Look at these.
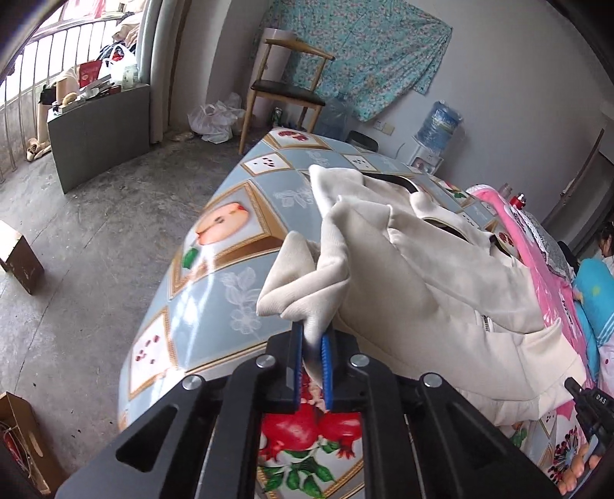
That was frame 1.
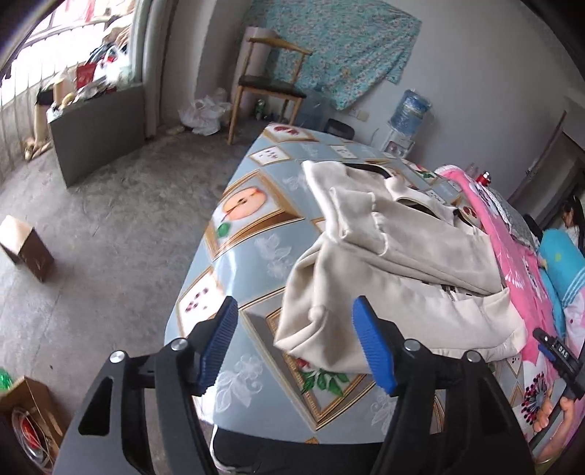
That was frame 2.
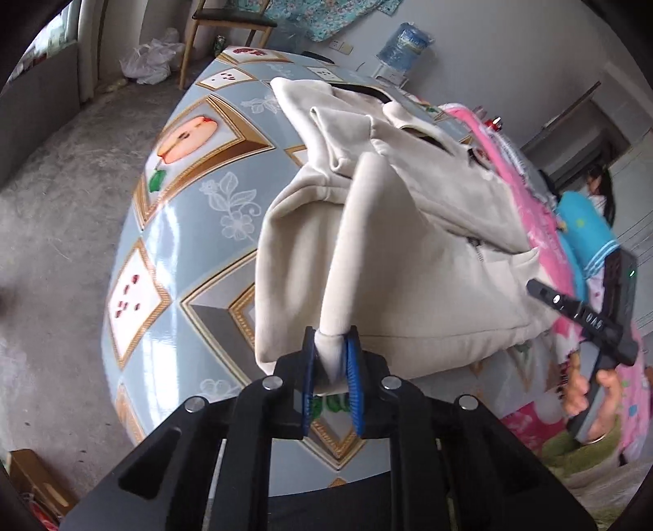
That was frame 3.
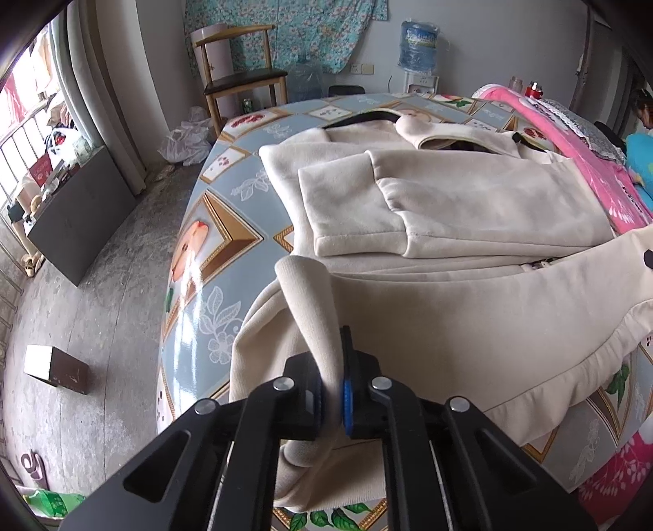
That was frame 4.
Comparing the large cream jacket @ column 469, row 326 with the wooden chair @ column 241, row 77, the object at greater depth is the wooden chair.
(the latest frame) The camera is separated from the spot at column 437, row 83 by 125.1 cm.
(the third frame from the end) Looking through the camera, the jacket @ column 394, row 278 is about 27.3 cm away.
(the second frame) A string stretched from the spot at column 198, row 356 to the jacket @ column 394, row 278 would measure 26.6 cm.
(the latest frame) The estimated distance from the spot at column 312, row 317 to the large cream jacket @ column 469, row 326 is 9.8 cm.
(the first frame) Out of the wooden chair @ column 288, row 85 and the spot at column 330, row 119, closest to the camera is the wooden chair @ column 288, row 85.
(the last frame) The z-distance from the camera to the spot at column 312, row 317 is 10.7 cm.
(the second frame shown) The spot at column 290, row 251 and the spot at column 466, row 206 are 62.9 cm apart.
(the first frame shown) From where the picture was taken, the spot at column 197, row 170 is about 102.2 cm away.
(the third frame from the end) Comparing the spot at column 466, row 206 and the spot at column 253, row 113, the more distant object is the spot at column 253, row 113.
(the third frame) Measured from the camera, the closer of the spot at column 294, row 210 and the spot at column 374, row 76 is the spot at column 294, row 210.
